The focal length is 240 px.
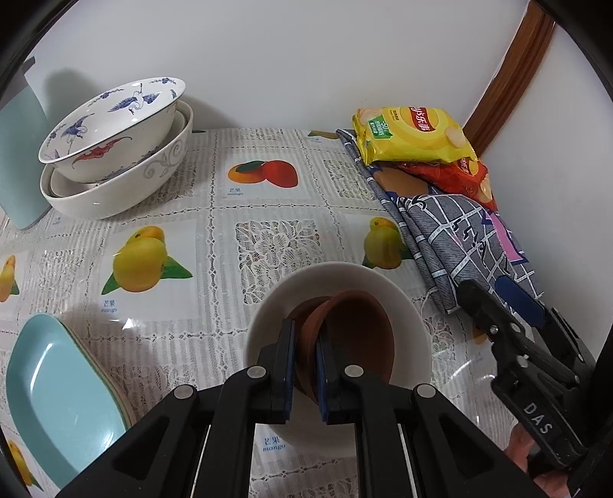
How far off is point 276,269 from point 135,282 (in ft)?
0.412

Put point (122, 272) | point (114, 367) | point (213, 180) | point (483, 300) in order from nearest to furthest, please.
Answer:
point (483, 300) → point (114, 367) → point (122, 272) → point (213, 180)

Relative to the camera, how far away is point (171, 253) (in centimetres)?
18.3

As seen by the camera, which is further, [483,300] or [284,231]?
[284,231]

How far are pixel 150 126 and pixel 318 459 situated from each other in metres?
0.301

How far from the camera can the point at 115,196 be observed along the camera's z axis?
0.146 metres

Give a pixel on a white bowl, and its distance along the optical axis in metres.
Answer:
[398,295], 0.153 metres

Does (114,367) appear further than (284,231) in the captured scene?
No

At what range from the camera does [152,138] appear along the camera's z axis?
0.161 meters

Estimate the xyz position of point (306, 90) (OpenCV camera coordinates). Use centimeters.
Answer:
(0.6, -26.9, 28.8)

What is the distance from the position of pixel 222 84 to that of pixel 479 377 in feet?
1.646

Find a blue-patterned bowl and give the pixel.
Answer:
(114, 126)

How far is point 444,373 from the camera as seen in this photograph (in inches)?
7.46

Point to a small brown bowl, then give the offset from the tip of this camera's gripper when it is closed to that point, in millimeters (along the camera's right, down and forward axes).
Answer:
(353,337), offset (30, 8, 3)

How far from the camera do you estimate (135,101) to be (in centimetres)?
18.8

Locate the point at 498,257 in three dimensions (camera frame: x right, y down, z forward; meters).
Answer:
(0.285, -0.014, 0.256)

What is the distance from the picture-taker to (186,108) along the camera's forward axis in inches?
7.78

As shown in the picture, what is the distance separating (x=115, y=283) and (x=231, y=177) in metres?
0.166

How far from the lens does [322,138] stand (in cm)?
33.3

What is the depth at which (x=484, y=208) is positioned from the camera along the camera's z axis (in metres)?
0.299
